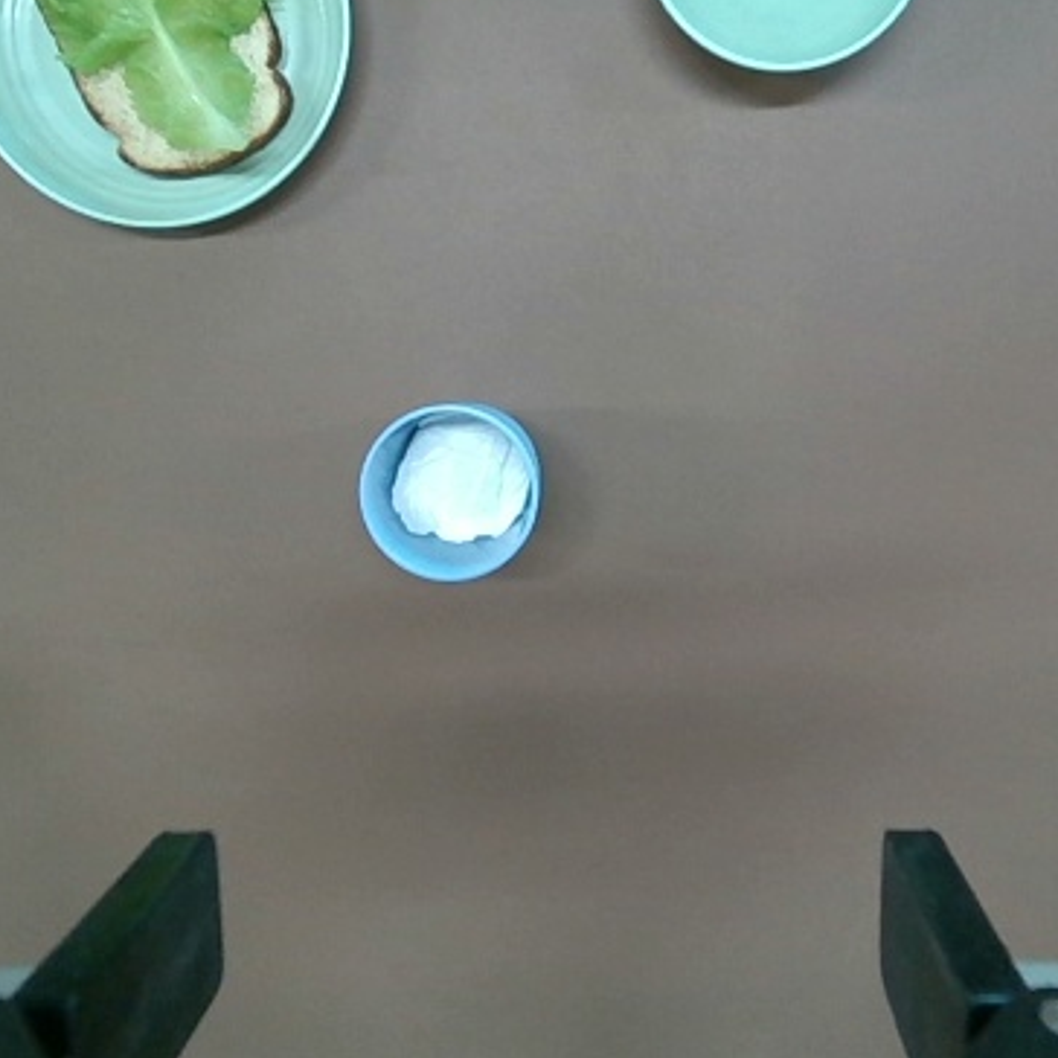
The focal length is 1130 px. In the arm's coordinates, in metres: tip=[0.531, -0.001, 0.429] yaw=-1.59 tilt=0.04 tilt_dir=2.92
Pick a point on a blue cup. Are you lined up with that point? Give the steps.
Blue cup: at (437, 562)
Where the gripper would land: (614, 439)
Offset right in the image ≈ -0.086 m
Offset up in the image ≈ -0.051 m
Image right, in the arm's axes = (cos(yaw), sin(yaw)) = (cos(-1.59), sin(-1.59)) = (-0.019, -1.000)
Image up, in the arm's axes = (-sin(yaw), cos(yaw)) = (1.000, -0.019)
Move = offset right × image right + offset up × image up = -0.086 × (-0.019, -1.000) + (-0.051) × (1.000, -0.019) = (-0.049, 0.087) m
Goal = tip + move = (0.531, -0.001) + (-0.049, 0.087) = (0.482, 0.086) m
Length of the move = √((-0.049)² + 0.087²) = 0.100 m
Lined up (within 0.02 m)? 0.100 ≥ 0.02, so no
